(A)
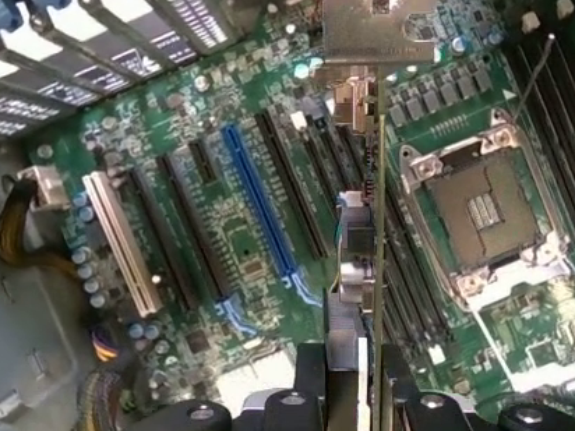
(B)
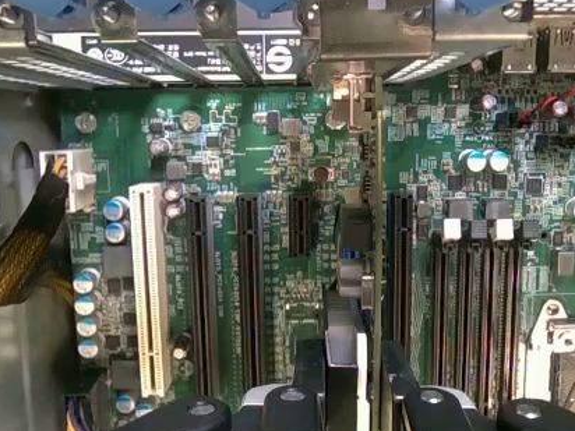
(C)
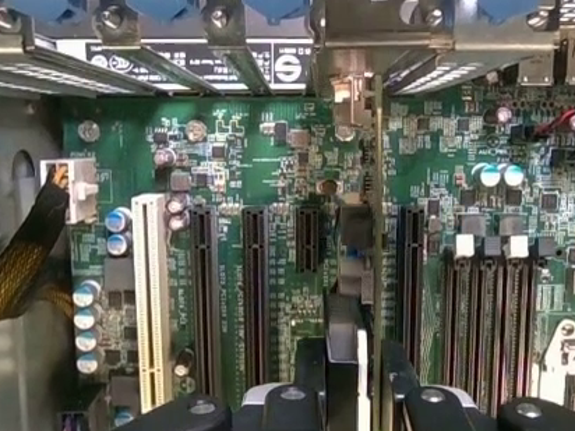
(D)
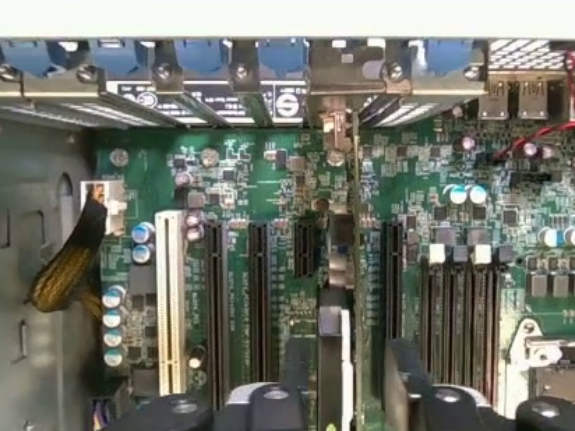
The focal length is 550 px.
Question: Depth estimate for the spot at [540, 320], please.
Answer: About 25.9 cm from the camera.

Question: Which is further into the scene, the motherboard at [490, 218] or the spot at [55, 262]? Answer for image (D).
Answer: I think the motherboard at [490, 218].

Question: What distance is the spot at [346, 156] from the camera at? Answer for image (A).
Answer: Approximately 30.9 cm.

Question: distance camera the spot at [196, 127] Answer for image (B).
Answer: I'd say 22.1 cm.

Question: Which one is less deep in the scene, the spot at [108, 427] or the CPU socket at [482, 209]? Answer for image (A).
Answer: That's the spot at [108, 427].

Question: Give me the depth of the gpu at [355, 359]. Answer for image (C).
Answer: 13.5 cm, roughly.

